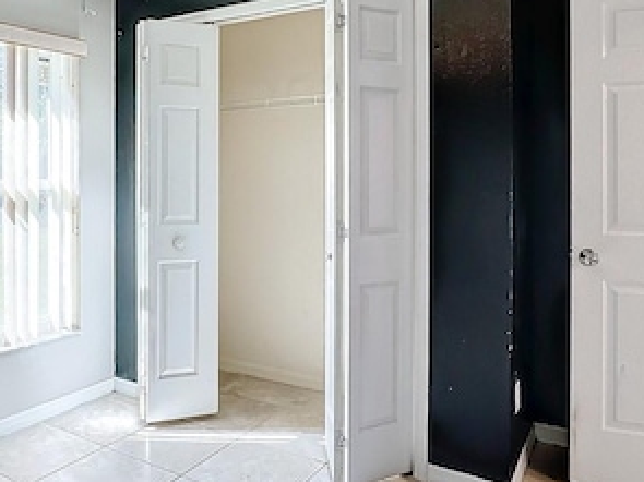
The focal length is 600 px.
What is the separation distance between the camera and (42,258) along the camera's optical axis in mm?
2945

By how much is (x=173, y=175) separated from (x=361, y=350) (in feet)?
4.21

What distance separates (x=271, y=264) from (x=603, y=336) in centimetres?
186

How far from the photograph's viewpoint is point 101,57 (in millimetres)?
3212

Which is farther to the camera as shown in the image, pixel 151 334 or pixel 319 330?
pixel 319 330

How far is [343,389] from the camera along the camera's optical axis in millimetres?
2537

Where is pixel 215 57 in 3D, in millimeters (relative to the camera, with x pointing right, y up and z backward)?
(-587, 990, -3094)

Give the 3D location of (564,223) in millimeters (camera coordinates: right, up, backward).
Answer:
(1092, 108, -3137)

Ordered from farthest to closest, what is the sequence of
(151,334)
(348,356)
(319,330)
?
(319,330) → (151,334) → (348,356)

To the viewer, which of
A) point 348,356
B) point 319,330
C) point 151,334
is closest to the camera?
point 348,356

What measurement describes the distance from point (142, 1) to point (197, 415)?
7.62 feet

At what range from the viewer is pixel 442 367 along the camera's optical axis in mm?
2707

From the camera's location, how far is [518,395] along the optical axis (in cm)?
294

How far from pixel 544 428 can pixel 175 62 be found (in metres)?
2.55

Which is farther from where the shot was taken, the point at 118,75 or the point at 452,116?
the point at 118,75

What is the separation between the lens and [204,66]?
3.06m

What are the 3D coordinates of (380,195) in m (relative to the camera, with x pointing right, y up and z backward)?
(0.21, 0.20, -2.56)

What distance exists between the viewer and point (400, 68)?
2.56 m

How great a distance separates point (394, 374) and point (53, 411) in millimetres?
1777

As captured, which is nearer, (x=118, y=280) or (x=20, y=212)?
(x=20, y=212)

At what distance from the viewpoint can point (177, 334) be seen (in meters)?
3.13

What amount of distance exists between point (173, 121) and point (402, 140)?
118 centimetres

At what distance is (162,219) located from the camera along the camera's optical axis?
3018 mm
